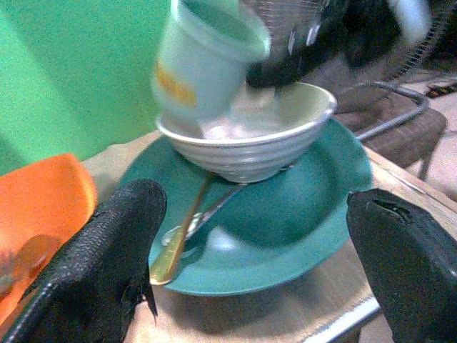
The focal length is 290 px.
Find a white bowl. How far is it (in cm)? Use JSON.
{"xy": [245, 146], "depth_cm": 19.5}
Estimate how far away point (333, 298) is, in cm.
18.9
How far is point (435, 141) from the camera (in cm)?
74.5
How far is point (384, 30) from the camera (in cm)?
15.8
